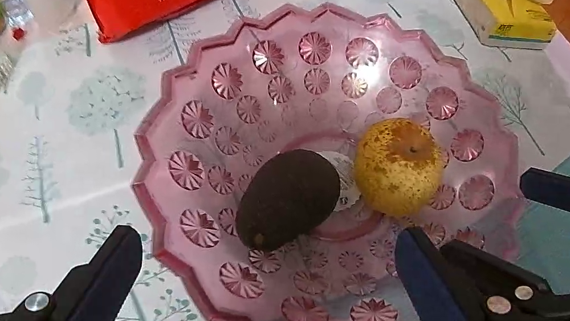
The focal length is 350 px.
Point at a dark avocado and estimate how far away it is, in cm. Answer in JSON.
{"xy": [293, 193], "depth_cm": 21.9}
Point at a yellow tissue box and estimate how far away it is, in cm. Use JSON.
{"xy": [501, 18], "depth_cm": 34.6}
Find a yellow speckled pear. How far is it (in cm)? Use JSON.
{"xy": [400, 165], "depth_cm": 22.0}
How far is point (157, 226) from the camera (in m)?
0.192
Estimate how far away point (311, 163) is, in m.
0.229
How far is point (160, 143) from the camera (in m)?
0.229
